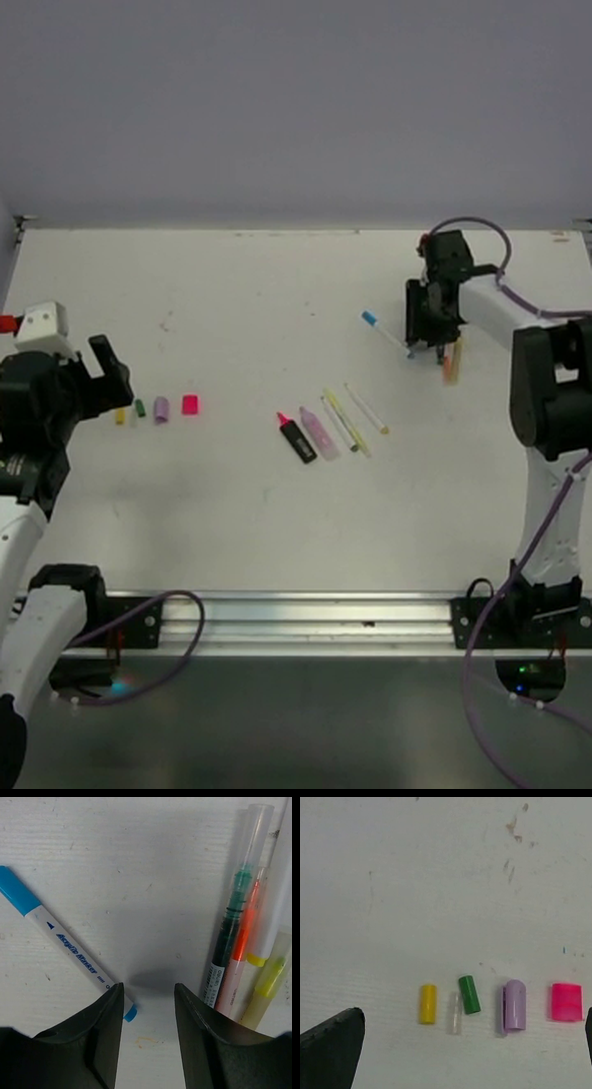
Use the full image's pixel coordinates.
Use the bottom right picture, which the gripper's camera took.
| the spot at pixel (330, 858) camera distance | 36 centimetres |
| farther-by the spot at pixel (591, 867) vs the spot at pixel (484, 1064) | 6 centimetres |
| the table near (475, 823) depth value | 38 centimetres |
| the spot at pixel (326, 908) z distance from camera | 34 centimetres |
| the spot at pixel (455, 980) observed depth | 33 centimetres |
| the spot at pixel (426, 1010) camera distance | 32 centimetres |
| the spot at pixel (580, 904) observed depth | 36 centimetres |
